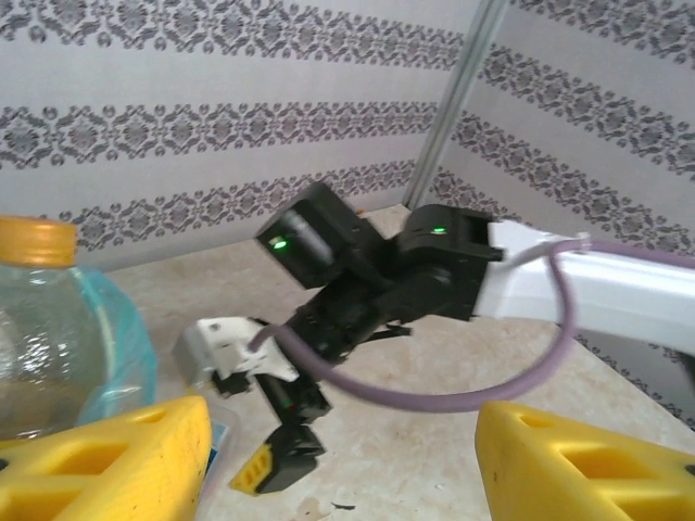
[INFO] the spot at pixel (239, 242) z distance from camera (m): 0.742
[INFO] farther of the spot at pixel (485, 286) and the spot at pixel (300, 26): spot at pixel (300, 26)
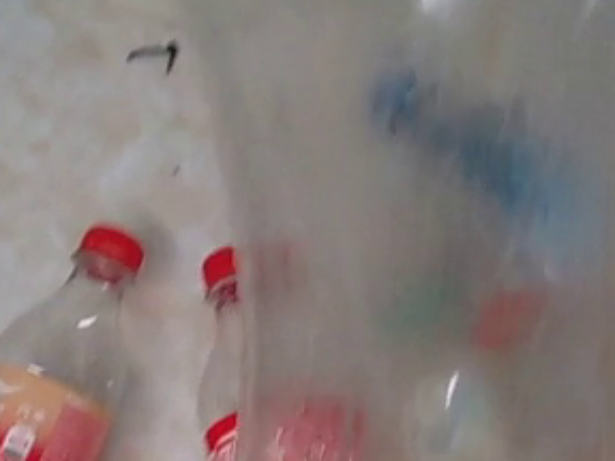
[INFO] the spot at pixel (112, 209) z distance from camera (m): 0.450
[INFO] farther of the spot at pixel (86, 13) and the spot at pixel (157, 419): spot at pixel (86, 13)
